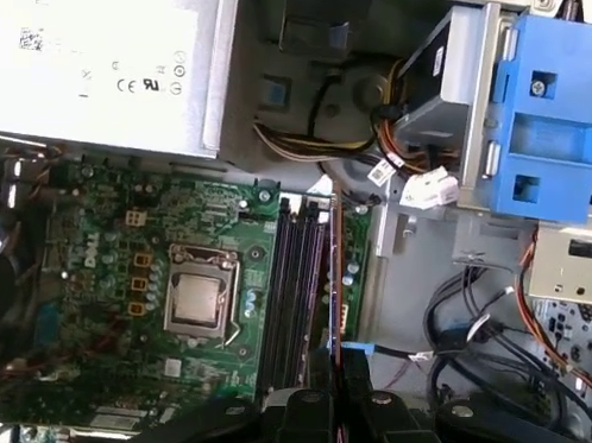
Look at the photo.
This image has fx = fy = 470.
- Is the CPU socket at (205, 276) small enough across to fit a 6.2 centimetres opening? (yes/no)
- Yes
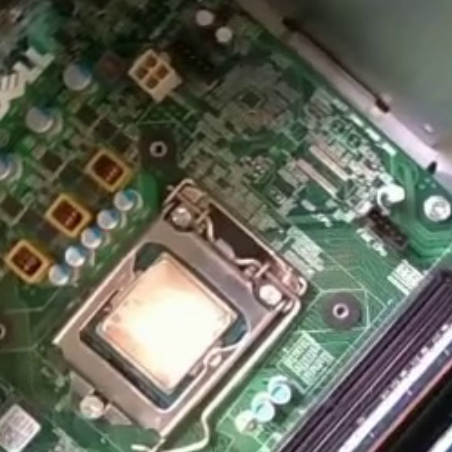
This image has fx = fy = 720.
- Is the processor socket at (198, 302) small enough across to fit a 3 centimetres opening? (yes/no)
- No
